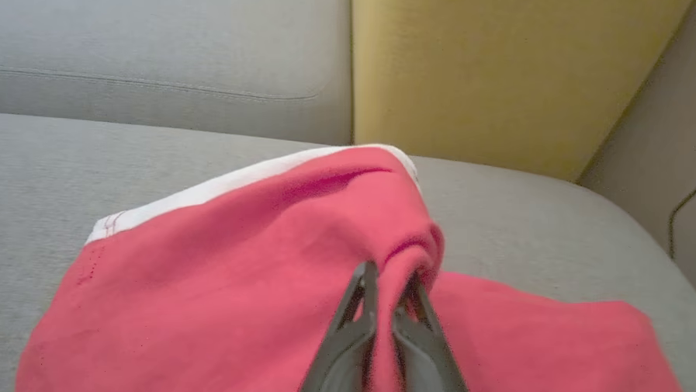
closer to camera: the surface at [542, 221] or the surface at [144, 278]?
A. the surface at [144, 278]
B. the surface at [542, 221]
A. the surface at [144, 278]

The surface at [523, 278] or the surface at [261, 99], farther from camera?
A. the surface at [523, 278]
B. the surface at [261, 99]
B. the surface at [261, 99]

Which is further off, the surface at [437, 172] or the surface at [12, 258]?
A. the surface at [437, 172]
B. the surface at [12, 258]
A. the surface at [437, 172]

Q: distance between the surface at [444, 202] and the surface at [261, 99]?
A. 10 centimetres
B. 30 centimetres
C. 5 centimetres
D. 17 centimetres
B. 30 centimetres

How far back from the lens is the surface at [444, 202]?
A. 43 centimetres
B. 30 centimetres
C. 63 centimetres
B. 30 centimetres

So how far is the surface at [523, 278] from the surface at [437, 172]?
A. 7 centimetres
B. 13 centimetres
B. 13 centimetres

